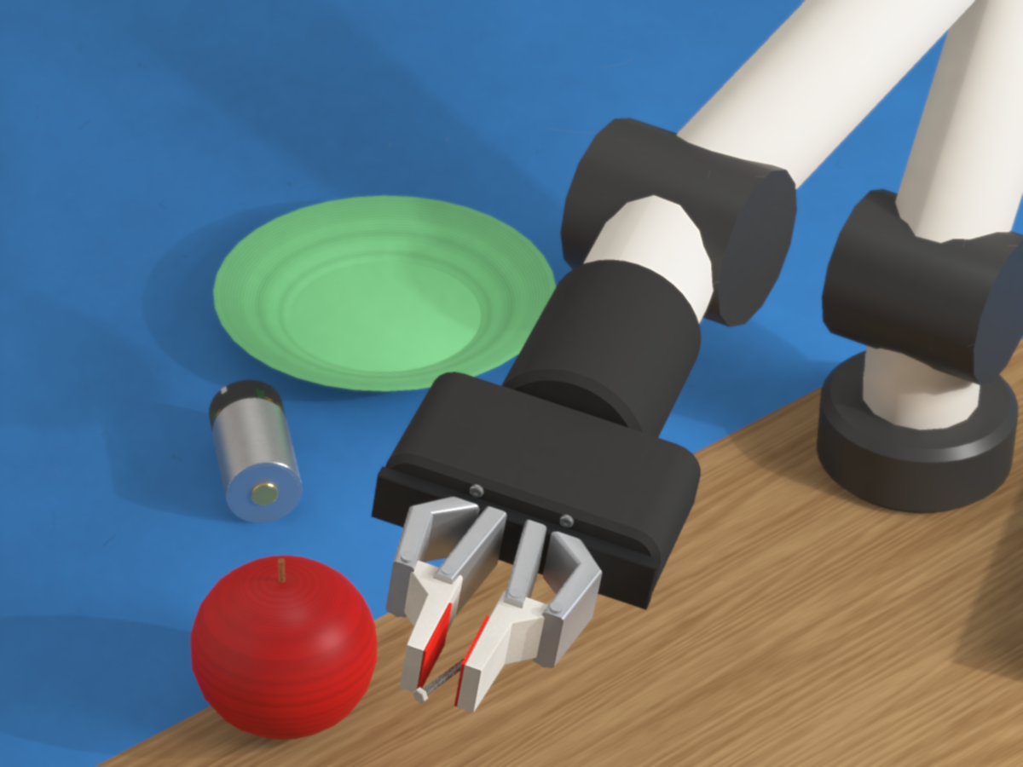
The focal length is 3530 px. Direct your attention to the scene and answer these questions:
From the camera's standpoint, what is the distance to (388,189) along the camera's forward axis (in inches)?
68.32

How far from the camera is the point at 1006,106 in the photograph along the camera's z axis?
4.833ft

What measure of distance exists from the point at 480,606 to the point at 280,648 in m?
0.136

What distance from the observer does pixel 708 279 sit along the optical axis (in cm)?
136.9

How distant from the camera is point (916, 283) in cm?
147.9

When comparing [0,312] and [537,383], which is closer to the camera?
[537,383]

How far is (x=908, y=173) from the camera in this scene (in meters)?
1.498

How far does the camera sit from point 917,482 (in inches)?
59.81

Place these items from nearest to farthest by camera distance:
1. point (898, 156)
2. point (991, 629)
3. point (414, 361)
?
1. point (991, 629)
2. point (414, 361)
3. point (898, 156)

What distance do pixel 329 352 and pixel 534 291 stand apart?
10.1cm

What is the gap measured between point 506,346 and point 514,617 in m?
0.404

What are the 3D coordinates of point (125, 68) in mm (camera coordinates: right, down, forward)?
(-199, -163, 1824)

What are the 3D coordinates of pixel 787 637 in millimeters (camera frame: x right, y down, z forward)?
(115, 105, 1466)

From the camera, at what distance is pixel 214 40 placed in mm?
1848

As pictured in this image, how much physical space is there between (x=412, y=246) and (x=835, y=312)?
258 mm

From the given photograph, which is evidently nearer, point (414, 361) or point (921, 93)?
point (414, 361)

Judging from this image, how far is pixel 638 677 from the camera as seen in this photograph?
1.444m
